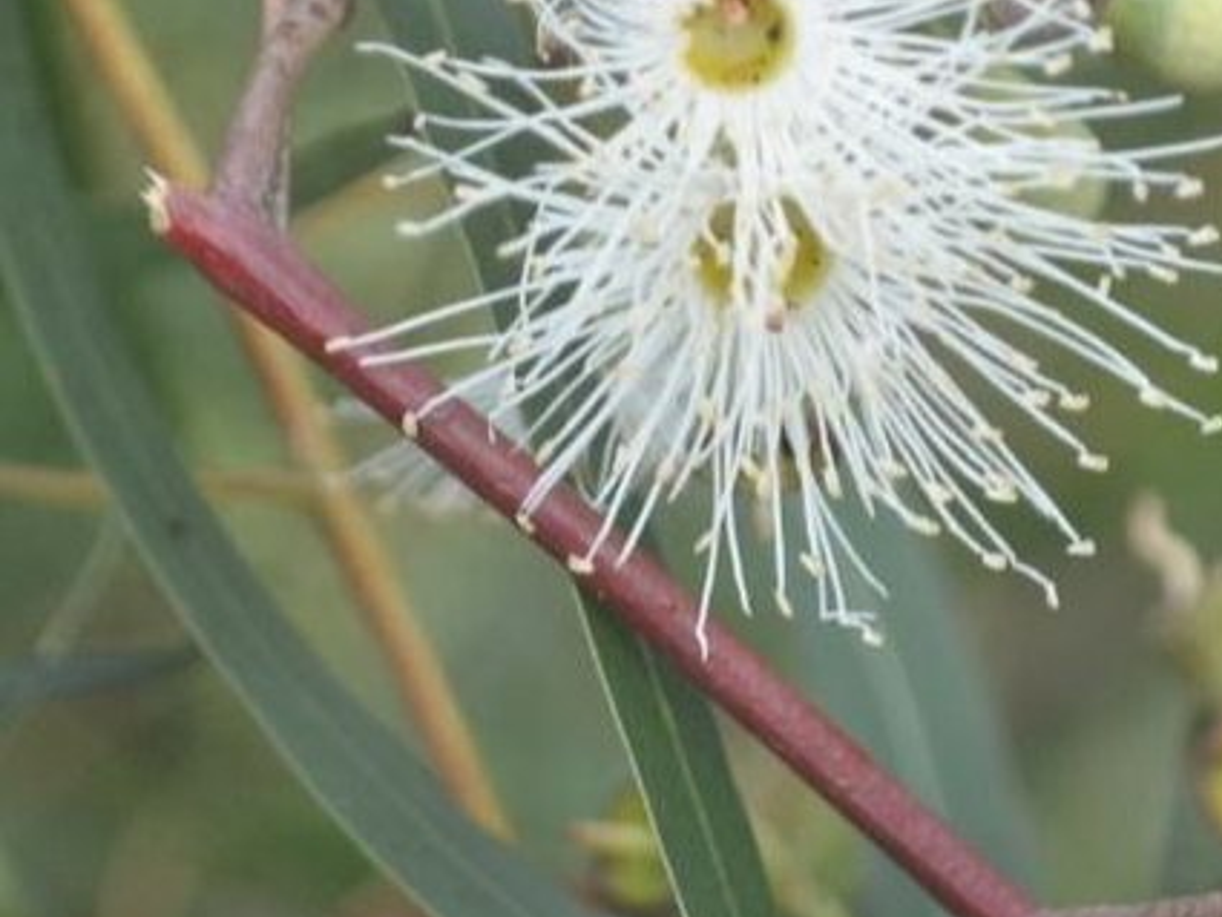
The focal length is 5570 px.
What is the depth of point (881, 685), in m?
0.28
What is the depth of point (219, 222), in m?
0.19
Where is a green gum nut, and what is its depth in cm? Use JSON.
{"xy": [1197, 7], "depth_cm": 20.4}
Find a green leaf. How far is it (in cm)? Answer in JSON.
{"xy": [734, 904], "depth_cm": 20.6}
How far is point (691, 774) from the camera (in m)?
0.21
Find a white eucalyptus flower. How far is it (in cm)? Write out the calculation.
Location: (803, 237)
Opposite edges: (415, 142), (1209, 357)
Apparent size = sqrt((1209 - 415)^2 + (357 - 142)^2) = 823 px
Real size: about 3.1 cm
Depth = focal length * real size / apparent size = 5570 * 3.1 / 823 = 21.0 cm
